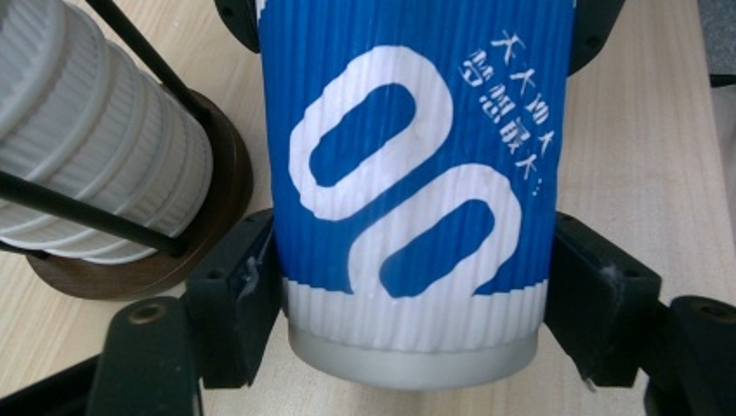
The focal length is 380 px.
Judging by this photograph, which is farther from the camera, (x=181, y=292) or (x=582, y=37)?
(x=181, y=292)

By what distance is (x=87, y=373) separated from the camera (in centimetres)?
6.0

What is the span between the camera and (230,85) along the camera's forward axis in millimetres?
200

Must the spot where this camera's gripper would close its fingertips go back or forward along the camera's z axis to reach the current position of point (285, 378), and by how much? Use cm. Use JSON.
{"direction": "forward", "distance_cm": 3.2}

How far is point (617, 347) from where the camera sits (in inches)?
2.55

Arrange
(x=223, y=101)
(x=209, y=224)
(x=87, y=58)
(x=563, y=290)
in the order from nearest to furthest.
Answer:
(x=563, y=290)
(x=87, y=58)
(x=209, y=224)
(x=223, y=101)

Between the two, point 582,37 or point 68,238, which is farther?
point 68,238

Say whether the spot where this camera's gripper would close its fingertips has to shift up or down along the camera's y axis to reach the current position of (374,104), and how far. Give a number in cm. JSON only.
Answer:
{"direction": "up", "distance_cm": 2.2}

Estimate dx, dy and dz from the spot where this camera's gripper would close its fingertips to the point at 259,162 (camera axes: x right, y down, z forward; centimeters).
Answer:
(-6.2, -3.0, 6.7)

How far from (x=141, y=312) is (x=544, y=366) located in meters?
0.132

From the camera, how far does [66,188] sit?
10.9cm

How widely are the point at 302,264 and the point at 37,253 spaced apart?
16.4 cm

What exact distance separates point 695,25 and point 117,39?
30.7cm

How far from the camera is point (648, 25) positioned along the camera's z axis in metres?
0.180

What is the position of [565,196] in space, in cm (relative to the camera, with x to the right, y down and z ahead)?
(8.2, -0.5, 15.6)

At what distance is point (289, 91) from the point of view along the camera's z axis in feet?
0.188

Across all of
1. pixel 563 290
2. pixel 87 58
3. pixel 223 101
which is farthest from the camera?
pixel 223 101

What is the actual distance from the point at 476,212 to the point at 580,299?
0.033 m

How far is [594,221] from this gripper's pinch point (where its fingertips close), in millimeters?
90

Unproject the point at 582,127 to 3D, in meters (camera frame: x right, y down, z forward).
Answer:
(0.095, -0.036, 0.166)

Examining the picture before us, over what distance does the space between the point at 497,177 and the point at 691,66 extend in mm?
182

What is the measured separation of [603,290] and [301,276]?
0.171 ft

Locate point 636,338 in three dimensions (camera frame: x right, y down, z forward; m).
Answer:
(0.046, 0.022, 0.064)

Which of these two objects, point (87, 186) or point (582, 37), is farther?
point (87, 186)

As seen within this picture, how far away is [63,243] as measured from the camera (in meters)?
0.129

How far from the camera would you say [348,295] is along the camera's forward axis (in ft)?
0.198

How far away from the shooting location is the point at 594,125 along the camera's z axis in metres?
0.165
